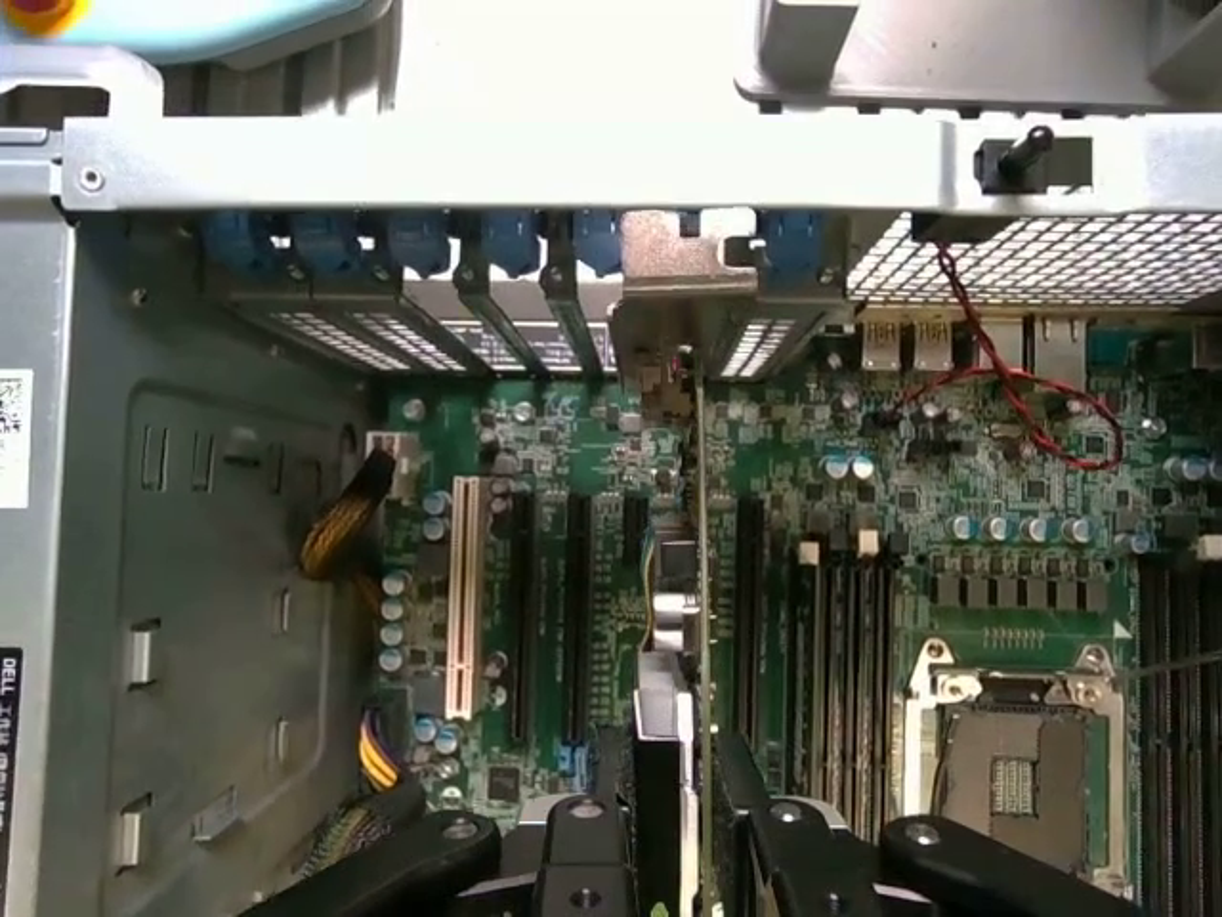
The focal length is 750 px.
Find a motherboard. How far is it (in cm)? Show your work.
Pixel: (940, 606)
Endpoints: (382, 614), (1200, 614)
Size in pixels = 1200 − 382 = 818 px
Actual size ≈ 29.1 cm
Distance = focal length × actual size / size in pixels = 750 × 29.1 / 818 = 26.7 cm
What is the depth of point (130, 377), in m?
0.155
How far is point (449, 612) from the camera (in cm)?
26.4
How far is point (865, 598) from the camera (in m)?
0.267
